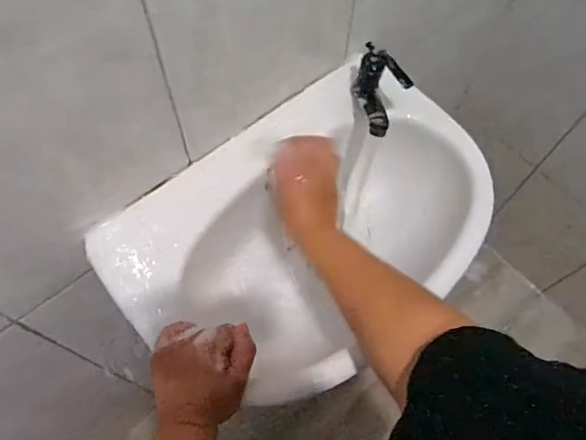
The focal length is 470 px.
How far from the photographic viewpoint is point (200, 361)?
0.408m

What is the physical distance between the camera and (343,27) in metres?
0.558

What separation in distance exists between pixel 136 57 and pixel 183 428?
1.001ft

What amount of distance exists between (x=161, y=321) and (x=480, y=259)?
43.96 inches

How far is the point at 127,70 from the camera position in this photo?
39.0cm

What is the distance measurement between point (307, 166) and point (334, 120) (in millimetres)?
110

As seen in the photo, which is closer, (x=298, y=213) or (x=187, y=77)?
(x=187, y=77)

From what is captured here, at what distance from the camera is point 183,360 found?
404 mm

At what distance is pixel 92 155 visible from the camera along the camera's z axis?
0.441 m

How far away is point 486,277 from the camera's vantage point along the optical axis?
136.5 cm

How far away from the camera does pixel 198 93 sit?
46.4 centimetres

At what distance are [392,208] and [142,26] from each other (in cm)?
38.1

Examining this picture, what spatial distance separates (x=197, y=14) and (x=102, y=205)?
0.223 m

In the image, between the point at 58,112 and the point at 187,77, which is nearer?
the point at 58,112

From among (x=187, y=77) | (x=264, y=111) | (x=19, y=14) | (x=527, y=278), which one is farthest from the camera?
(x=527, y=278)

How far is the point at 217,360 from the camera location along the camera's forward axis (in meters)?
0.412

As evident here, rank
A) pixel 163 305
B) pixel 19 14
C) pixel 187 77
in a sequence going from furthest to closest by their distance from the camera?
pixel 163 305 → pixel 187 77 → pixel 19 14

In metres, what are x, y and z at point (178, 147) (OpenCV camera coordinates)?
(-0.122, -0.077, 0.502)

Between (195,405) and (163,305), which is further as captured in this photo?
(163,305)

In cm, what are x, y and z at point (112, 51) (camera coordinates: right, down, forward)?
(-14.0, -13.1, 36.8)

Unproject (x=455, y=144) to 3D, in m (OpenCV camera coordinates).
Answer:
(0.198, -0.093, 0.563)

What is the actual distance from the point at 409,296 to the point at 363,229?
237 mm

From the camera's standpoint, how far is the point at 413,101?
0.581m
